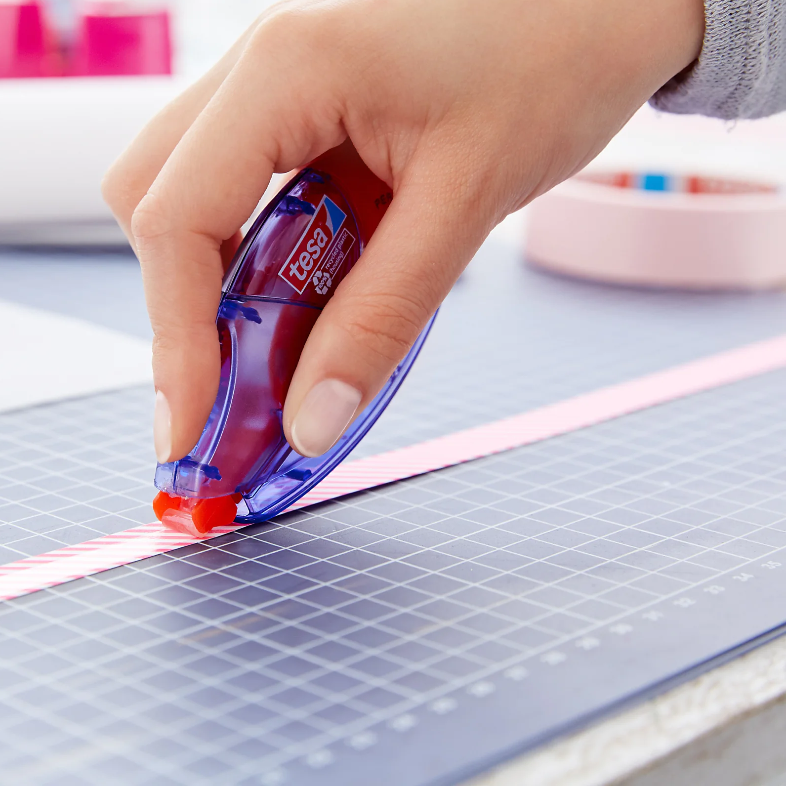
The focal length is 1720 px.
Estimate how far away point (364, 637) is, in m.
0.315
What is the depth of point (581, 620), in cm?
32.1
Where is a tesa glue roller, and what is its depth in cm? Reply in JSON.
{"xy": [275, 346], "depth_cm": 34.7}
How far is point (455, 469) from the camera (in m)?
0.404
